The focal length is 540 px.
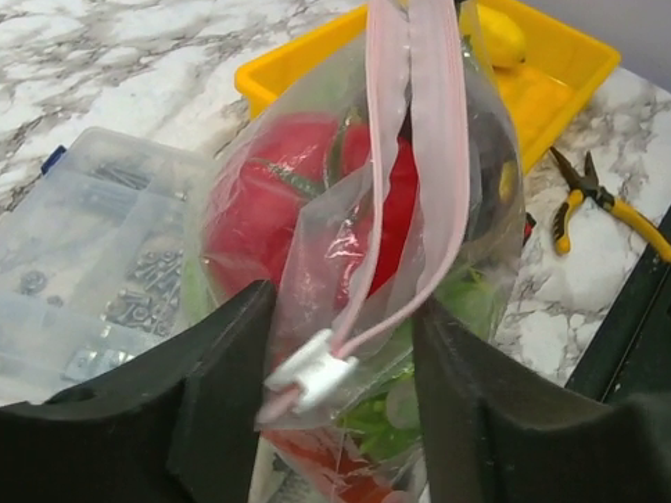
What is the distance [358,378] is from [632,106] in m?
0.65

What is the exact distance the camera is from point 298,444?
0.20m

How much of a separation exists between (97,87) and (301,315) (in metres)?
0.46

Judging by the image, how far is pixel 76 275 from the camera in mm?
383

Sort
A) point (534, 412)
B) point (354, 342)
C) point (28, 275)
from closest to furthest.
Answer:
point (534, 412) < point (354, 342) < point (28, 275)

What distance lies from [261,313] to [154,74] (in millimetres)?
476

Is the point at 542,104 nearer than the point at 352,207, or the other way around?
the point at 352,207

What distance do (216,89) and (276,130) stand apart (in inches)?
15.51

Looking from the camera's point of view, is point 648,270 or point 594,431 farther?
point 648,270

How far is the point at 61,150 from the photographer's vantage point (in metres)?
0.40

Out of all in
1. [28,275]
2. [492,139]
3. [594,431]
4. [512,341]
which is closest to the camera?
[594,431]

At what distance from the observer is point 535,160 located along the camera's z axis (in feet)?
1.49

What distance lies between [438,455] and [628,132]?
2.032ft

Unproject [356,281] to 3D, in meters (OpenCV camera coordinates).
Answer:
(0.006, 0.008, 0.137)

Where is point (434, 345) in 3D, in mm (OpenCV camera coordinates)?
(20, 19, 107)

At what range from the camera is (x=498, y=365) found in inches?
3.58

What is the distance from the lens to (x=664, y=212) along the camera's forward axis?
0.53 m

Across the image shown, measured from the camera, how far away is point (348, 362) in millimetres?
132

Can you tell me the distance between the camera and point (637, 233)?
50.0 cm

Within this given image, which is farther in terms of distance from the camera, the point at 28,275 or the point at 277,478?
the point at 28,275

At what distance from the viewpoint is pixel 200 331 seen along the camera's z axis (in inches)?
4.27

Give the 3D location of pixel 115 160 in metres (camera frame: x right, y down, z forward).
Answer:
(-0.162, -0.068, 0.406)

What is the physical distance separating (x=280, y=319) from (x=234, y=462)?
0.04 metres
